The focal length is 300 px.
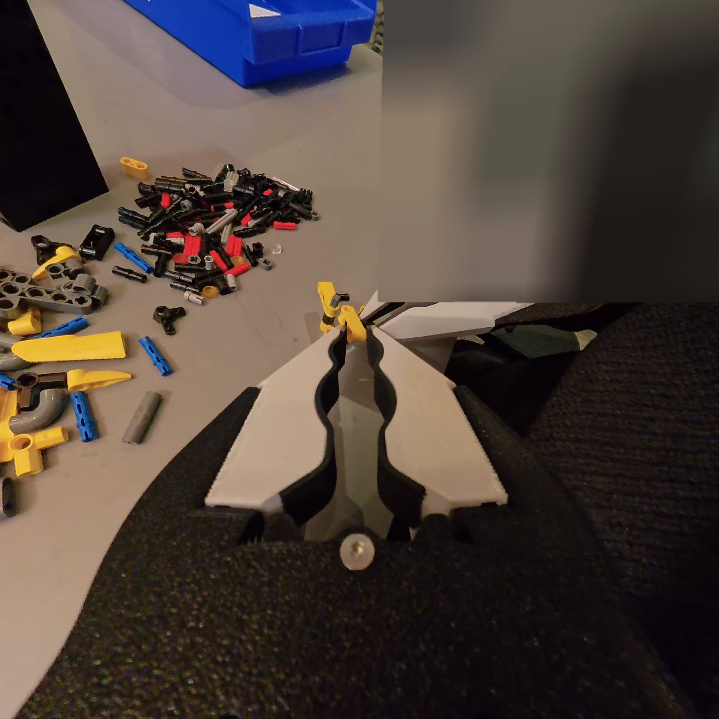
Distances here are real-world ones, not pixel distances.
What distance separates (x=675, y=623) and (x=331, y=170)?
0.339 meters

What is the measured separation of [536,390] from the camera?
20.9cm

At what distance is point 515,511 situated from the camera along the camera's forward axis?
0.204 feet

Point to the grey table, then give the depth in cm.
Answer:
[233,117], 26.9 cm

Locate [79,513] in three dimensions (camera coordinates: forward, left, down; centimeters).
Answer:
(12.2, 11.3, 6.2)

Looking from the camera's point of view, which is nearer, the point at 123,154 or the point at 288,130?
the point at 123,154

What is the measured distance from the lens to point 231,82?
293 mm

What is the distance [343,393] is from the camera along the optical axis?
181mm

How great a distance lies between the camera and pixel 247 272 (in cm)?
19.9

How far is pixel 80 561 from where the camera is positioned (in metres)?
0.116

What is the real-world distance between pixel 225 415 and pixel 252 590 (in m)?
0.048

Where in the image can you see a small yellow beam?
[351,323]

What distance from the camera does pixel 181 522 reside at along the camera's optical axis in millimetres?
60

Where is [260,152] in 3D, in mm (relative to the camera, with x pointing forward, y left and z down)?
(258, 85, -177)

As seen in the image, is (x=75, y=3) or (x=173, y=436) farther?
(x=75, y=3)

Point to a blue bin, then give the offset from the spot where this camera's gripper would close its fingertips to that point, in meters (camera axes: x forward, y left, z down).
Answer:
(264,35), offset (0.105, 0.081, -0.262)

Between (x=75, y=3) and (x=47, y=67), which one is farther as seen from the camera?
(x=75, y=3)

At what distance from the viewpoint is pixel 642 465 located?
0.121 metres

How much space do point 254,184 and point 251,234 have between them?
0.052 metres

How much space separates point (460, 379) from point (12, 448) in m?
0.265
